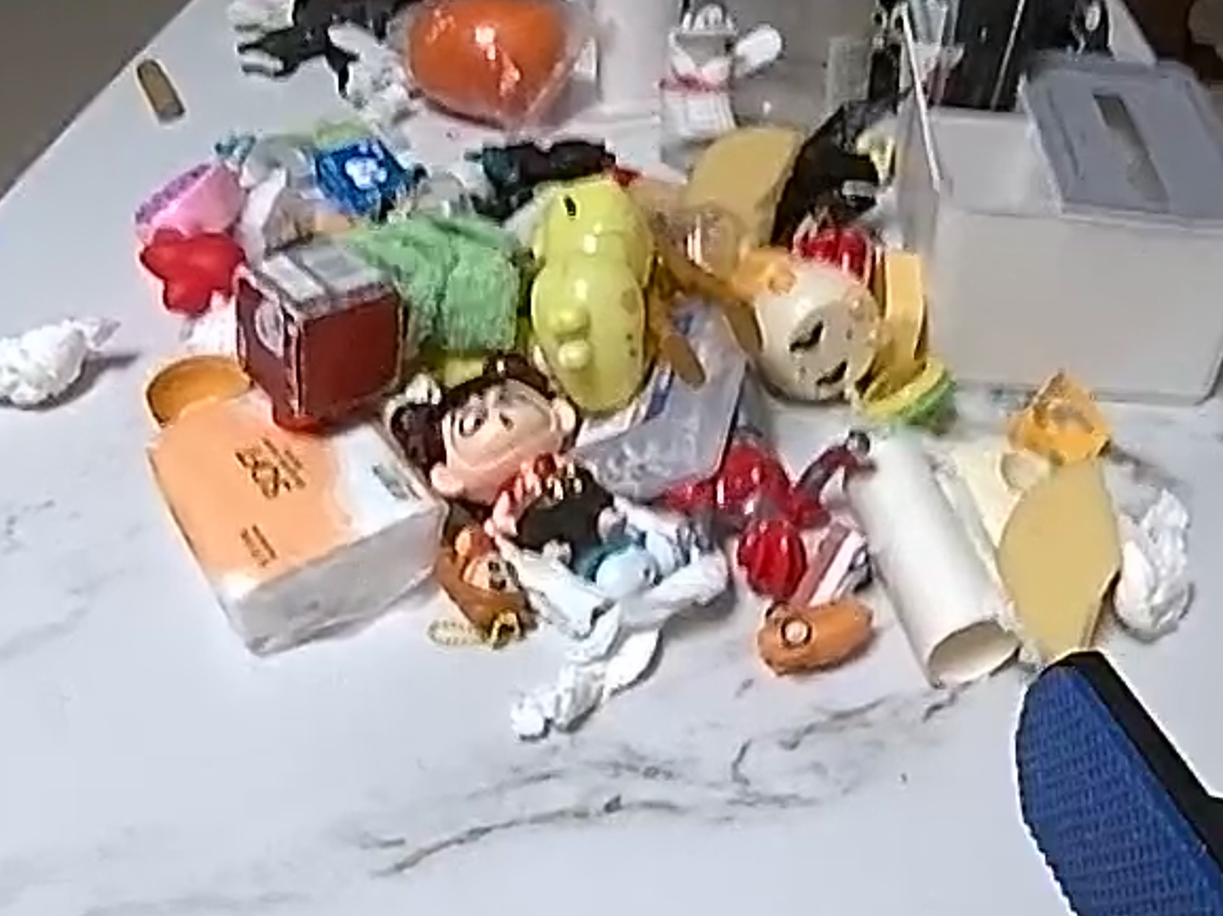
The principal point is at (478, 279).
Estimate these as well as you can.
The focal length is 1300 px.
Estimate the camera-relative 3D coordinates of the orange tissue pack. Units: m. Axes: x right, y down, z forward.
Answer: (-0.083, 0.077, 0.499)
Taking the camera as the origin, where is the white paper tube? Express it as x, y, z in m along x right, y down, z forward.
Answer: (0.162, 0.089, 0.463)
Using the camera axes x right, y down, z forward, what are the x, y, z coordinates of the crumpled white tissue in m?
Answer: (-0.225, 0.016, 0.616)
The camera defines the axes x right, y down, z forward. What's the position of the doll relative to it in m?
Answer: (-0.005, 0.049, 0.518)
